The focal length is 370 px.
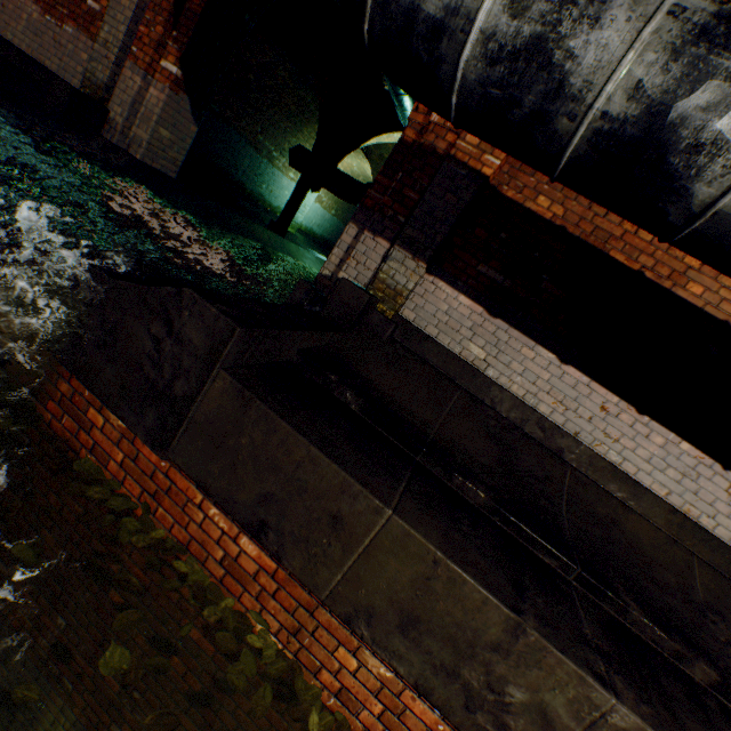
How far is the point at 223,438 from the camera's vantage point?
84.4 inches

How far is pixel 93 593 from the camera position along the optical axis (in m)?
2.65

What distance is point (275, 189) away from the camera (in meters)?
16.2

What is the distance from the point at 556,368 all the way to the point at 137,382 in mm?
3641

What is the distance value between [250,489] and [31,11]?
26.3 feet

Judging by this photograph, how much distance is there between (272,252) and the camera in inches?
333

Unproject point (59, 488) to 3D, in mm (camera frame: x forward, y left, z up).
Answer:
(2672, 2234, -898)

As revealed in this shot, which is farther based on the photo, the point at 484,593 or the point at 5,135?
the point at 5,135

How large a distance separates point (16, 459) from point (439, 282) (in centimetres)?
400

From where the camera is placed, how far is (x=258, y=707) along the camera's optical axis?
6.22 feet

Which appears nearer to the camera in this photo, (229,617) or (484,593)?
(484,593)

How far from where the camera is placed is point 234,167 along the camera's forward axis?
44.8 ft

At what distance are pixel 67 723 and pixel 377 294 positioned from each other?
4460 millimetres

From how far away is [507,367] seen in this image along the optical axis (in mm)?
3830

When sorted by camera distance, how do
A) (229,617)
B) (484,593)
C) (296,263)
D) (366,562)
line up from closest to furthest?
(484,593), (366,562), (229,617), (296,263)

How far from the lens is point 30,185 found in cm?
365

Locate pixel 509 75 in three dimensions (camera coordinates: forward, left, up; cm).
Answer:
(130, -51, 103)

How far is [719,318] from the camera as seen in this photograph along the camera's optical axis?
3.29 meters

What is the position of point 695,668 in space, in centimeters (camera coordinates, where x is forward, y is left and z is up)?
(227, -204, -188)

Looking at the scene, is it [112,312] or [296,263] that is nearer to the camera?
[112,312]

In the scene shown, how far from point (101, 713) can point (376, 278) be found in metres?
4.29

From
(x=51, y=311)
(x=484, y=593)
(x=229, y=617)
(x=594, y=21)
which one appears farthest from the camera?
(x=51, y=311)

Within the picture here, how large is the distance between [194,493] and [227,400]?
704 mm
